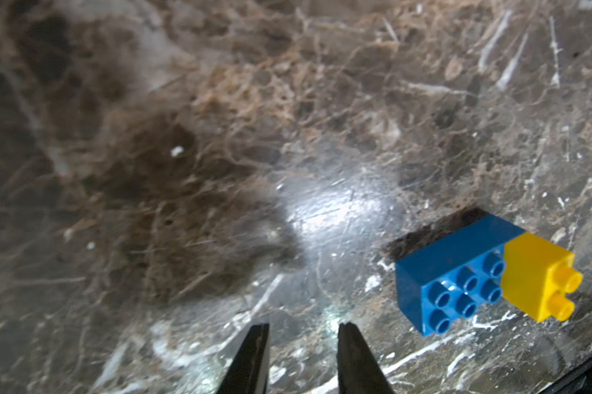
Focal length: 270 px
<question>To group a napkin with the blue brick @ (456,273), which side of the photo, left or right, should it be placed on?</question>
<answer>right</answer>
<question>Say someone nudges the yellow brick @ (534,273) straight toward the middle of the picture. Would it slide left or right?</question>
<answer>left</answer>
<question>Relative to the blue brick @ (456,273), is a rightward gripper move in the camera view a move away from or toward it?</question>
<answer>toward</answer>
